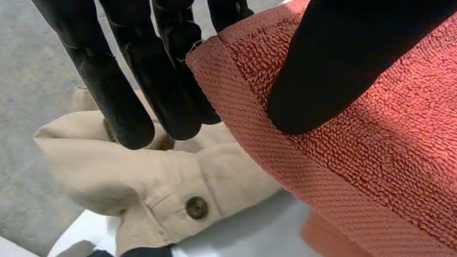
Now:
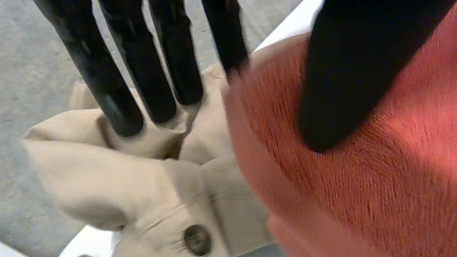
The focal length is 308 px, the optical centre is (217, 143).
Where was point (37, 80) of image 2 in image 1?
[32, 83]
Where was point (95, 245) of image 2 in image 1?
[92, 232]
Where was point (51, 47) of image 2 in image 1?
[44, 52]
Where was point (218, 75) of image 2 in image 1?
hidden
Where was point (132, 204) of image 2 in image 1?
[142, 185]
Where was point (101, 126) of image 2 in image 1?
[106, 126]
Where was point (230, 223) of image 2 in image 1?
[220, 193]
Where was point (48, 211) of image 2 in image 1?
[42, 205]
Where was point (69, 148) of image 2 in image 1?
[81, 143]
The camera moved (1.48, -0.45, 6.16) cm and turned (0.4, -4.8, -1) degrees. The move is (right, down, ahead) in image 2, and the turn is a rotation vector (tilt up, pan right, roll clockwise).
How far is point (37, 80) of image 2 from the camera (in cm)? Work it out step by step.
In image 1: (32, 83)
Lens distortion: small
Without the rotation = (32, 83) rotated by (-0.4, 4.8, 1) degrees = (67, 85)
Disparity in x = 67 - 37 = 30 px
Pixels from centre = 67 - 217 = -150 px
Depth = (focal length × move right - pixels from centre × move ahead) / disparity = (308 × 1.48 - (-150) × 6.16) / 30 = (455.84 - (-924)) / 30 = 1379.84 / 30 = 46.0 cm
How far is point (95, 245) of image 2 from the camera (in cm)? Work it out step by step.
In image 1: (92, 232)
Lens distortion: small
Without the rotation = (92, 232) rotated by (-0.4, 4.8, 1) degrees = (119, 230)
Disparity in x = 119 - 95 = 24 px
Pixels from centre = 119 - 217 = -98 px
Depth = (focal length × move right - pixels from centre × move ahead) / disparity = (308 × 1.48 - (-98) × 6.16) / 24 = (455.84 - (-603.68)) / 24 = 1059.52 / 24 = 44.1 cm
